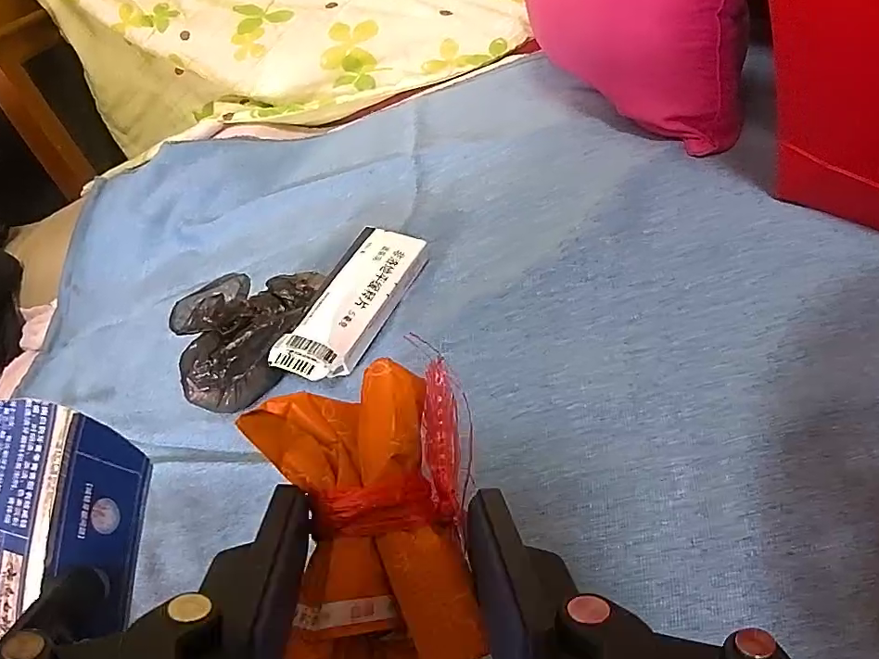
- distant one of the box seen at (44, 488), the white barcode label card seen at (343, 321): white barcode label card
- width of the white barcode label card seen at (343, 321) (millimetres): 42
